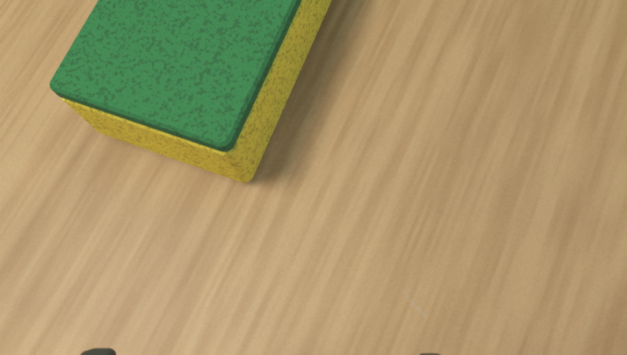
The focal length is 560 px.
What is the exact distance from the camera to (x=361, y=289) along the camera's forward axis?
0.576ft

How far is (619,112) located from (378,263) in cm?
9.6

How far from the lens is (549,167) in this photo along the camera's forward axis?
0.183 meters

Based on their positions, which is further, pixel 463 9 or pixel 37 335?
pixel 463 9

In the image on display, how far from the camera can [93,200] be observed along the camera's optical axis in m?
0.195

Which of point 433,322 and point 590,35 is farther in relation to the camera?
point 590,35

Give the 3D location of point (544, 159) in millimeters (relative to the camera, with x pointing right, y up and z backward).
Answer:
(76, 6, -184)

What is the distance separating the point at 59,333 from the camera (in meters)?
0.180

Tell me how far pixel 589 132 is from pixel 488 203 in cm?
4.3

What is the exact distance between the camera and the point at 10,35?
0.734 feet

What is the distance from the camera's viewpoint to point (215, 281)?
0.594 ft

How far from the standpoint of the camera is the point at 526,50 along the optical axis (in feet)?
0.651

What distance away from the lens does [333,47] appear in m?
0.207

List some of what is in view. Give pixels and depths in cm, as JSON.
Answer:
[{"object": "sponge", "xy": [190, 75], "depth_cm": 16.9}]

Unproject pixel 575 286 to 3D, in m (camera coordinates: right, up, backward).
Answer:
(0.080, -0.033, -0.169)

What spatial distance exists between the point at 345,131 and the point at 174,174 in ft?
0.203

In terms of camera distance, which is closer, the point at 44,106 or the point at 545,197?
the point at 545,197
